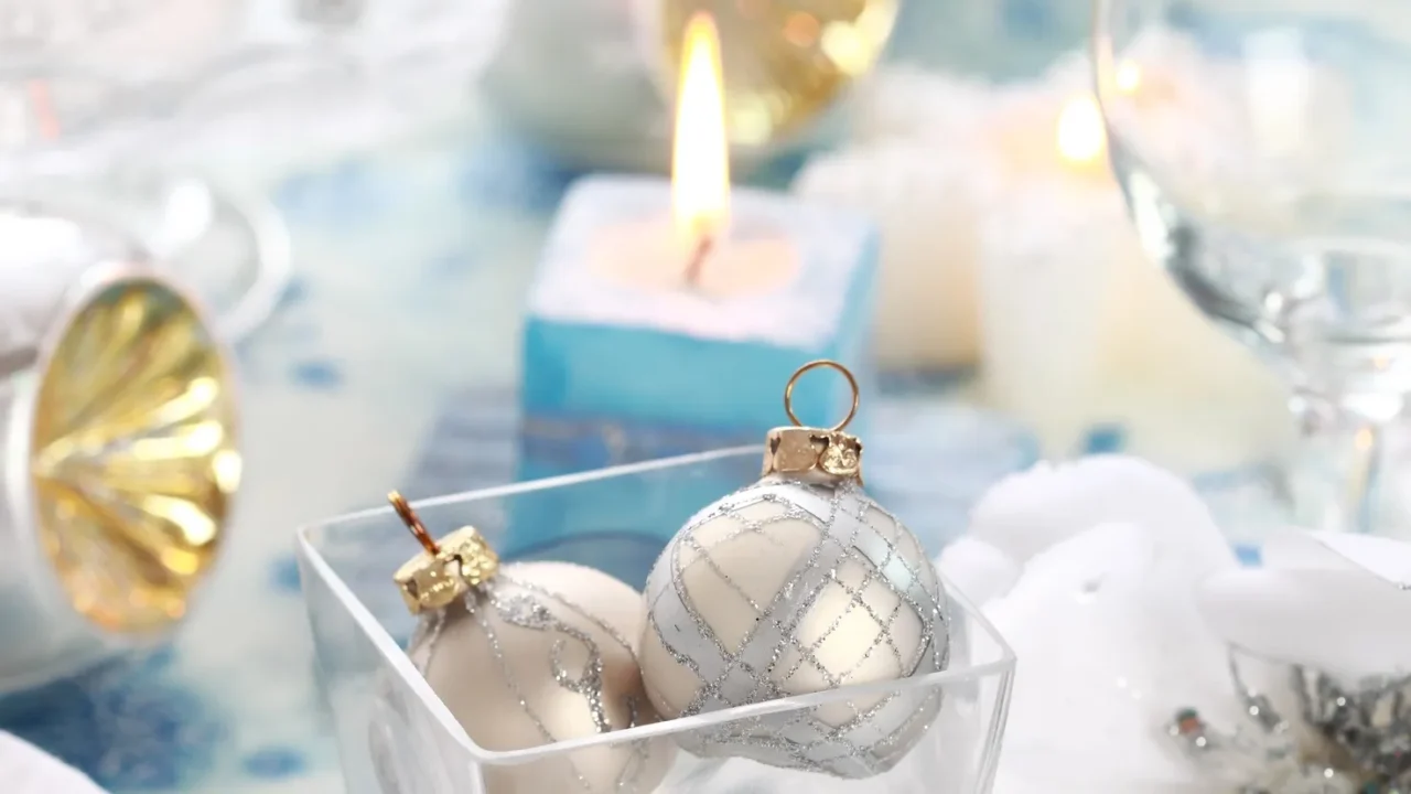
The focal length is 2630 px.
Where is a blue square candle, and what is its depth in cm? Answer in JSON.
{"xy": [697, 324], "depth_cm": 49.8}
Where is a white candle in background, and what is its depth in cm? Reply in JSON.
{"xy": [1108, 322], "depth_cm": 54.7}
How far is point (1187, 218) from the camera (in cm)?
45.3
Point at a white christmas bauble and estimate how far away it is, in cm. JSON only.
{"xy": [797, 626], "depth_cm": 34.5}
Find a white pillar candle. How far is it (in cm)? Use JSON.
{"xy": [917, 210], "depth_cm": 54.9}
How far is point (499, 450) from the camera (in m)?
0.52
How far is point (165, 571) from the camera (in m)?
0.47
